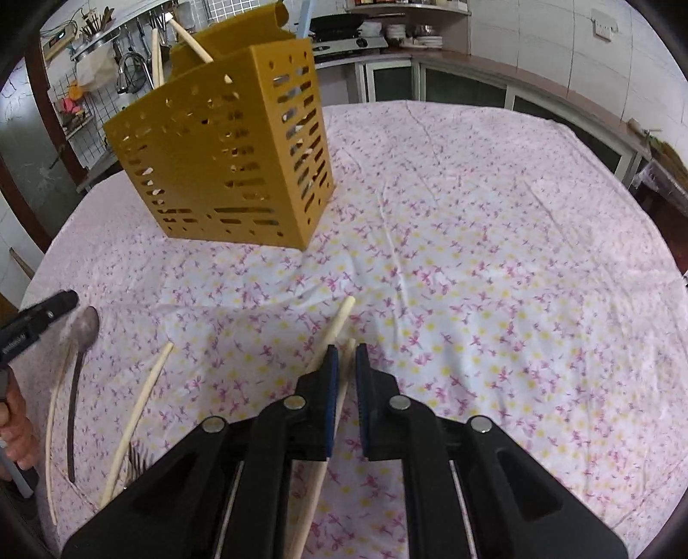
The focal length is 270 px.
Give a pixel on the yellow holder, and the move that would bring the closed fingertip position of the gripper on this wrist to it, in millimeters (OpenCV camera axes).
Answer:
[223,164], offset (-72, -106, 4)

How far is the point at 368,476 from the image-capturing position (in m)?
0.096

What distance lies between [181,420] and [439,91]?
4.713ft

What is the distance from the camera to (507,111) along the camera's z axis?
32.0 cm

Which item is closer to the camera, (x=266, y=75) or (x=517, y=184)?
(x=266, y=75)

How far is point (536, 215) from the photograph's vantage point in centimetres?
17.1

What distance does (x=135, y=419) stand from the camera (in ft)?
0.366

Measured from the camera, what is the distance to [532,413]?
3.82 inches

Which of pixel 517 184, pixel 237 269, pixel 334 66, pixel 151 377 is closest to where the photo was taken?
pixel 151 377

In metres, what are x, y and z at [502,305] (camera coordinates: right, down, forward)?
(0.091, 0.013, 0.134)

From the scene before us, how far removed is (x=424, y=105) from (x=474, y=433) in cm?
42.0

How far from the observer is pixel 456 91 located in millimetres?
900

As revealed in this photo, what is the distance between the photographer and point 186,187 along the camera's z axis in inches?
6.07

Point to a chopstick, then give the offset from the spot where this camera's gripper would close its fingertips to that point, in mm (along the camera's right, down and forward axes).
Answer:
(339, 320), offset (-4, -16, 14)

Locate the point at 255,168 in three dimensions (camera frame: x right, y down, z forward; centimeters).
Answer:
(-5.0, -6.4, 13.3)

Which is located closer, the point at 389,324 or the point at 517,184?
the point at 389,324

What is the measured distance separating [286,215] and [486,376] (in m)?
0.146

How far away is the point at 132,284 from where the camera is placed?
0.181m

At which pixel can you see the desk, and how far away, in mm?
(494, 280), 144 mm

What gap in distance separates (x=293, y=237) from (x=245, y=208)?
37mm
